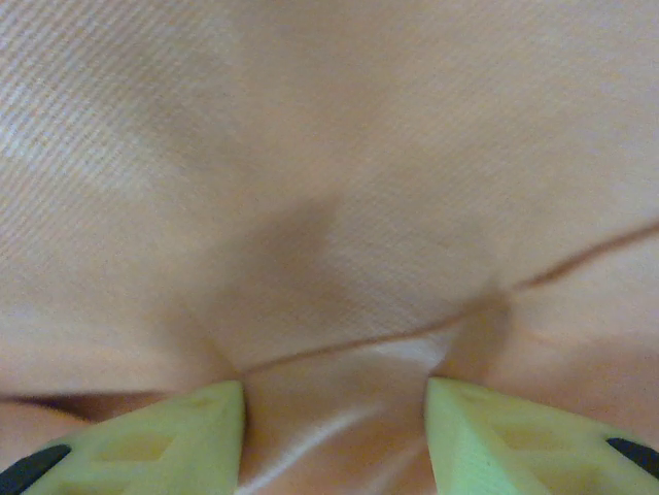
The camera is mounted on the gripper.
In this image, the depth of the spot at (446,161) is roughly 8.2 centimetres.
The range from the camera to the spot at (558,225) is 8.8 centimetres.
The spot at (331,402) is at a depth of 9.4 centimetres.
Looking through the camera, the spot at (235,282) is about 9.1 centimetres away.
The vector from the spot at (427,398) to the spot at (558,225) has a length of 4.8 centimetres.
